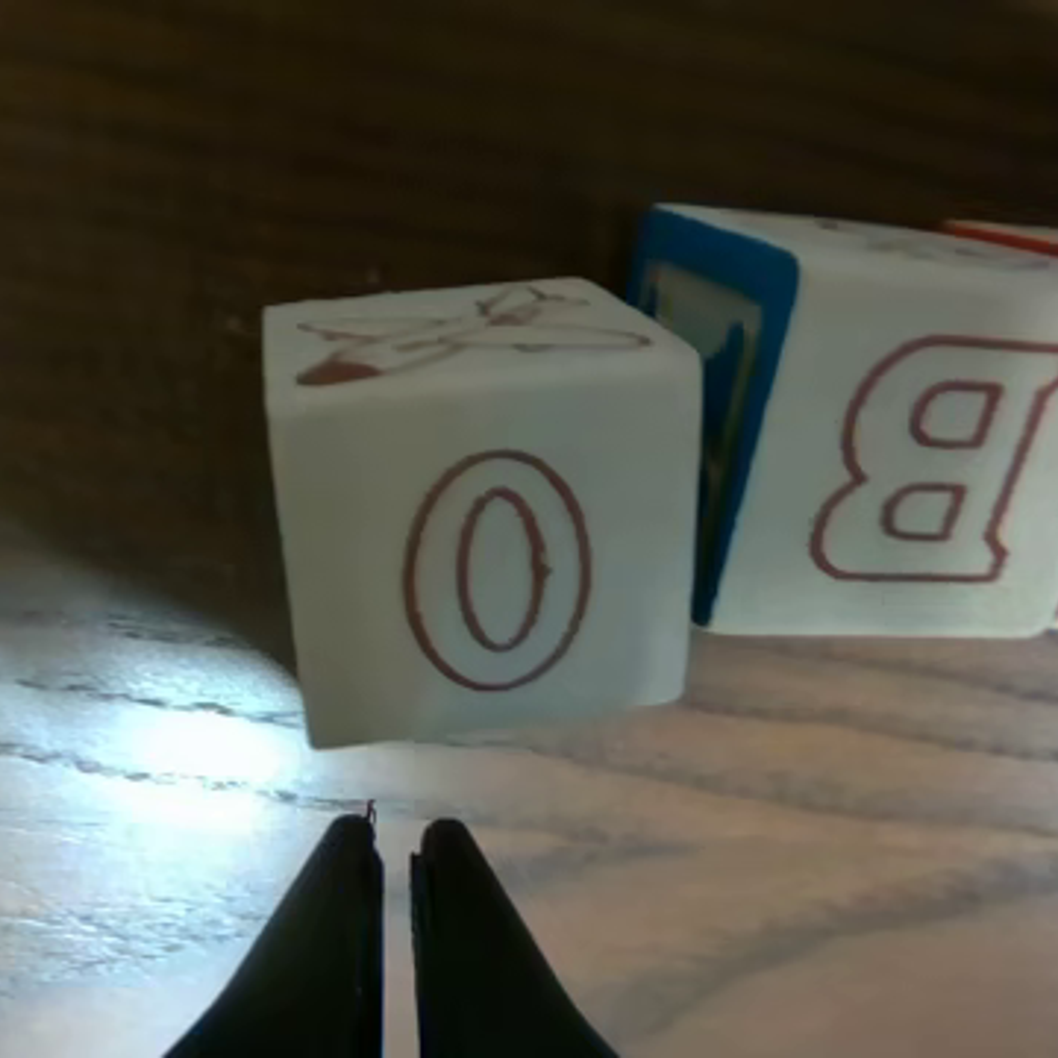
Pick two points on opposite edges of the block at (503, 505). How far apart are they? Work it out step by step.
Physical span ≈ 2.8 cm
Edge pixels: (284, 527), (694, 487)
Apparent span = √((694 − 284)² + (527 − 487)²) = 412 px
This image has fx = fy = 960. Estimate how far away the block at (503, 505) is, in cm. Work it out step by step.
Depth = focal length × physical span / apparent span = 960 × 2.8 / 412 = 6.5 cm
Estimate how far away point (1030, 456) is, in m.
0.070
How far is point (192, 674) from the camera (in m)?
0.104
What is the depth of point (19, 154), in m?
0.081
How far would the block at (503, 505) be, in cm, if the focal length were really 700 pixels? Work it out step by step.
Depth = focal length × physical span / apparent span = 700 × 2.8 / 412 = 4.8 cm
